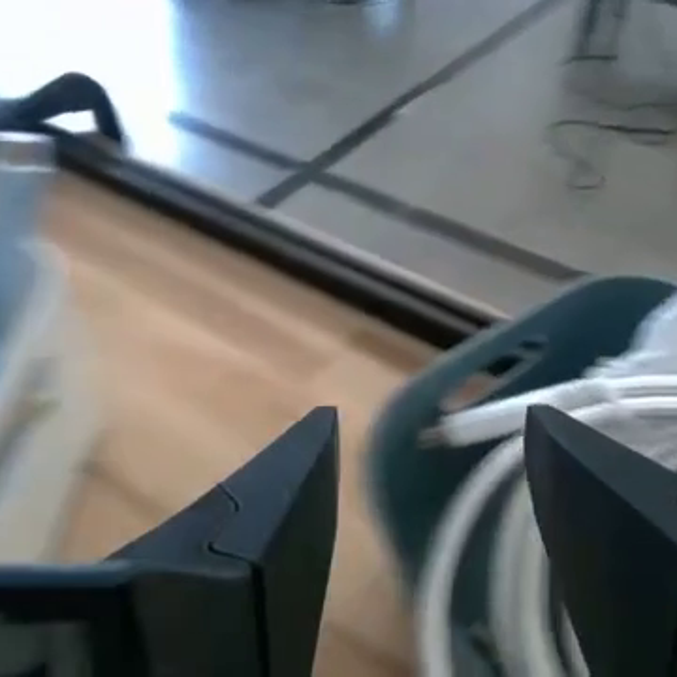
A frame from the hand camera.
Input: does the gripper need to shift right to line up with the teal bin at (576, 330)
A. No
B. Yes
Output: B
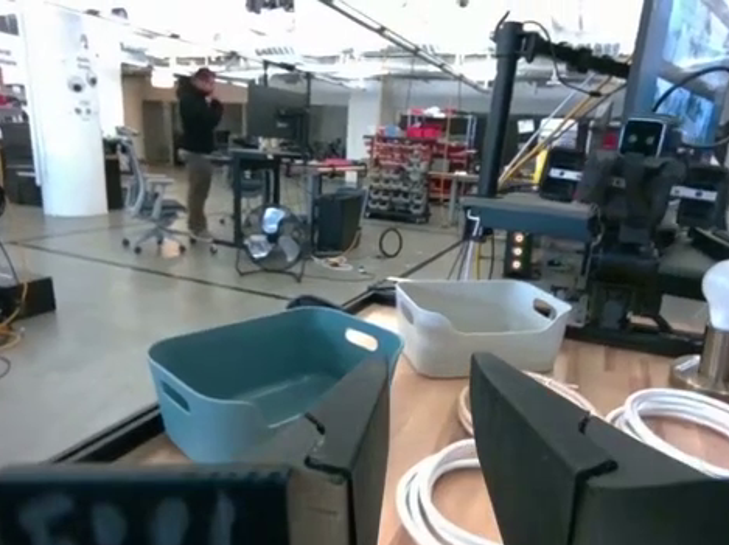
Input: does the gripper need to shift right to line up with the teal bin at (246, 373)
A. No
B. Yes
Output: A
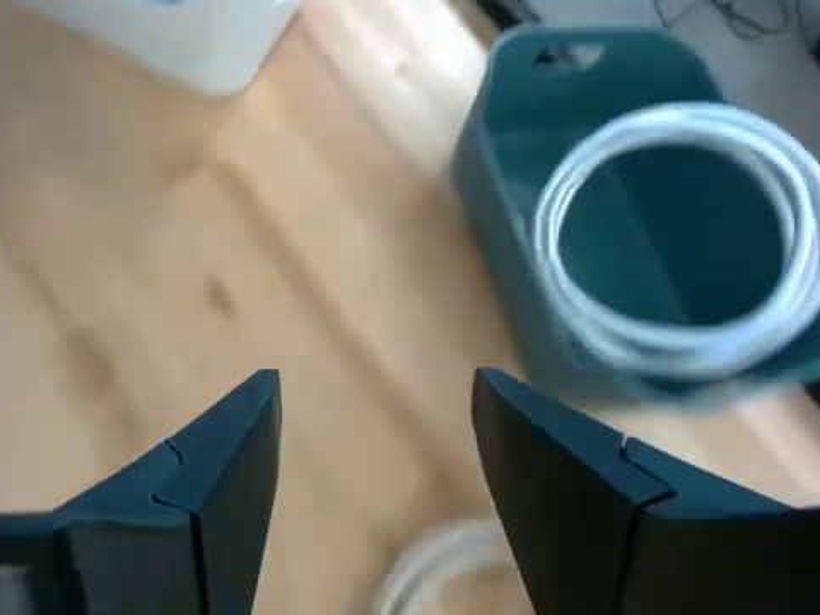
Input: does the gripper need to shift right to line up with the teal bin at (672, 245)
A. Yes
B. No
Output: A
